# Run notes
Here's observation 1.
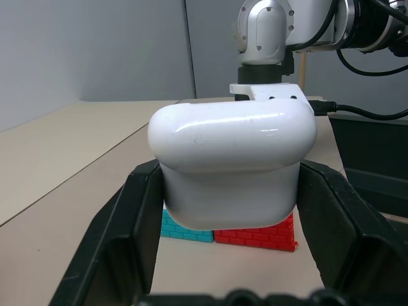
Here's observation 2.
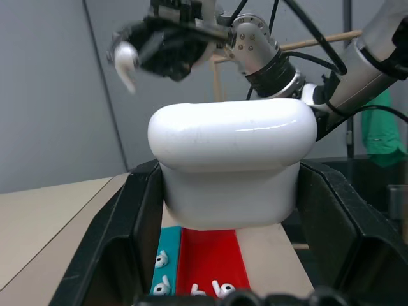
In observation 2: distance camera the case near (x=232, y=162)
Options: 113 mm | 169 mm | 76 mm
76 mm
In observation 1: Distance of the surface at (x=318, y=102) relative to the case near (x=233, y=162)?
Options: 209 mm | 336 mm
209 mm
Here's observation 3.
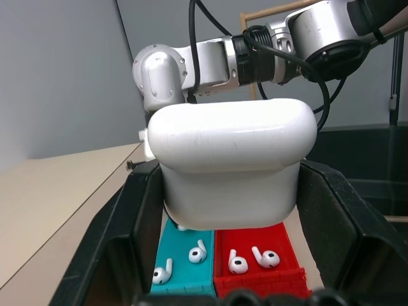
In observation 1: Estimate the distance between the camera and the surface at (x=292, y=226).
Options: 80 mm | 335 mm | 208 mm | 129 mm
208 mm
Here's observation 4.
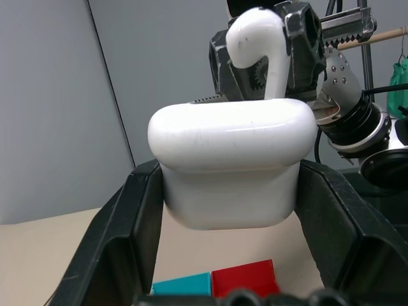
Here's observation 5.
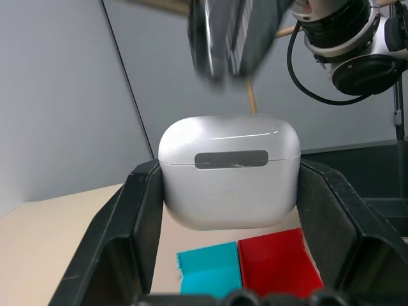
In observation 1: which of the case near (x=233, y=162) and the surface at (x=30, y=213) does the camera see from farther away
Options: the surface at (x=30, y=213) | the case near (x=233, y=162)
the surface at (x=30, y=213)
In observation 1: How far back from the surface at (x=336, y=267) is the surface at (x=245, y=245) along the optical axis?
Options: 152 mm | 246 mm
152 mm
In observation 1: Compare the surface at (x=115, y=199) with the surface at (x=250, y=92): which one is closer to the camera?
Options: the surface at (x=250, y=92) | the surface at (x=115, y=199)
the surface at (x=115, y=199)
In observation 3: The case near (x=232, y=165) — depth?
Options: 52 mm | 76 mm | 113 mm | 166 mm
76 mm
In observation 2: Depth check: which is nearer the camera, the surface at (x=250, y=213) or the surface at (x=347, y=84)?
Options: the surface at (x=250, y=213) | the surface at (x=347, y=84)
the surface at (x=250, y=213)
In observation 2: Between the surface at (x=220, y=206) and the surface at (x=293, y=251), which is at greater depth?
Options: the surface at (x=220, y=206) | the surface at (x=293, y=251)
the surface at (x=293, y=251)
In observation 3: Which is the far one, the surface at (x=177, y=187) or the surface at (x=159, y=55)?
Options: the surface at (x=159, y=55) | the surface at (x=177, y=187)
the surface at (x=159, y=55)
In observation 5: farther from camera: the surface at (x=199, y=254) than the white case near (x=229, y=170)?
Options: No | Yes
Yes
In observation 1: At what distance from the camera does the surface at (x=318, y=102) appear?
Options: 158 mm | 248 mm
248 mm
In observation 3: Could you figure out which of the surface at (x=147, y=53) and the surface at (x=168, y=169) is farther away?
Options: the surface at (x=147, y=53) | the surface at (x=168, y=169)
the surface at (x=147, y=53)
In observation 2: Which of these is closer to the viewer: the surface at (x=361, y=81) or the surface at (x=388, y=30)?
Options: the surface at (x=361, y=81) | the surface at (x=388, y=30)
the surface at (x=388, y=30)
